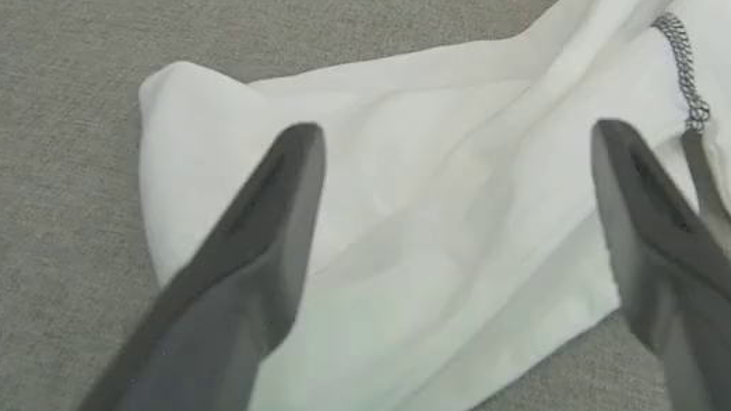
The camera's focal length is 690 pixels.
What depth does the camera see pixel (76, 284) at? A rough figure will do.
181 mm.
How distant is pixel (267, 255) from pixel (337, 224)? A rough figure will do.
94 mm.
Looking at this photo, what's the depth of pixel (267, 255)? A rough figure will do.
87 mm.
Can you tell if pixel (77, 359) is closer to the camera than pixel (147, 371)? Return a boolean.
False
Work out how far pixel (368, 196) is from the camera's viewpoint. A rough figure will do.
185 mm.
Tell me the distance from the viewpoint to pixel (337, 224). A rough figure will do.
180 mm.
